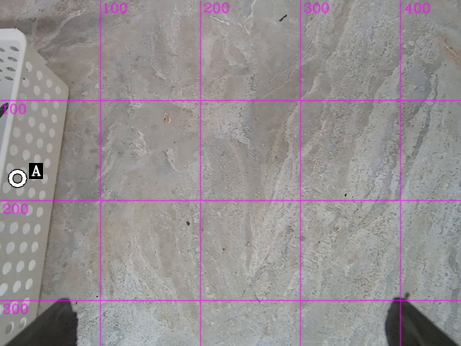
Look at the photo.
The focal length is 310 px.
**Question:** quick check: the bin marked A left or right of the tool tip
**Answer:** left

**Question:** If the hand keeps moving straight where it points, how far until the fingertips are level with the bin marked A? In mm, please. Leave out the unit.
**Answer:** 164

